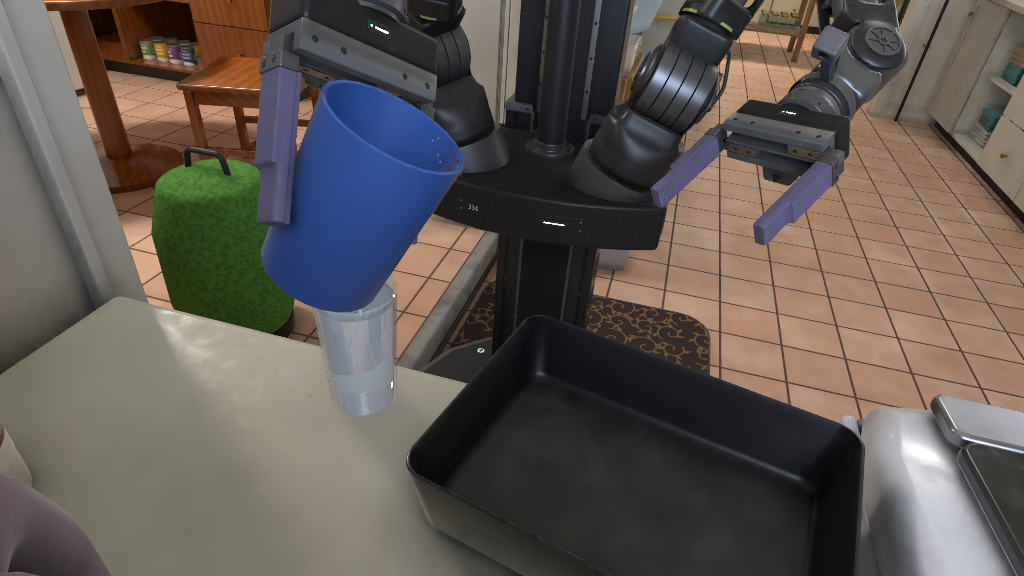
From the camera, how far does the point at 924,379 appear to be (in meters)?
2.06

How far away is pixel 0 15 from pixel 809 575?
0.80 metres

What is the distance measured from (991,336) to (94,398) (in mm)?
2816

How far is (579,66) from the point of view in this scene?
43.66 inches

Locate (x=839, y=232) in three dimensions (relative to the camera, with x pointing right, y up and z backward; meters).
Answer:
(1.594, 0.270, -2.926)

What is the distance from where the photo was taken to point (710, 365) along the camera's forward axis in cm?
205.1

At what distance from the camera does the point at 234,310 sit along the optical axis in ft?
5.23

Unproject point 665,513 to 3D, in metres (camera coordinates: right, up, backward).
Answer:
(0.124, -0.182, -0.485)

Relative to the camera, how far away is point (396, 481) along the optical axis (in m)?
0.50

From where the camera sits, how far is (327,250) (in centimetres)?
38.5

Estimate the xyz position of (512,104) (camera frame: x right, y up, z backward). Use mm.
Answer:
(1, 359, -1176)

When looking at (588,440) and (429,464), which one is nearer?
(429,464)

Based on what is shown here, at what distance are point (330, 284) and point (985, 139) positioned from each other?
182.51 inches

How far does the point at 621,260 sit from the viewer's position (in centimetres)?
246.6

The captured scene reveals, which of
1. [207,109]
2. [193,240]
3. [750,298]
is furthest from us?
[207,109]

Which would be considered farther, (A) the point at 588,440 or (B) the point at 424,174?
(A) the point at 588,440

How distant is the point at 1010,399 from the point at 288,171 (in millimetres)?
2467

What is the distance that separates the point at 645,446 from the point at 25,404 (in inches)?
22.00

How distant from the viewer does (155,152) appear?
270.0 centimetres

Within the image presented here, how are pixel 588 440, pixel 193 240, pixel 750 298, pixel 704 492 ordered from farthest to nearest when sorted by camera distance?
pixel 750 298 → pixel 193 240 → pixel 588 440 → pixel 704 492

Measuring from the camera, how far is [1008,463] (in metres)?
0.48

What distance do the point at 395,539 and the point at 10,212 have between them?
49.4cm

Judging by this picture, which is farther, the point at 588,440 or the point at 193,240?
the point at 193,240
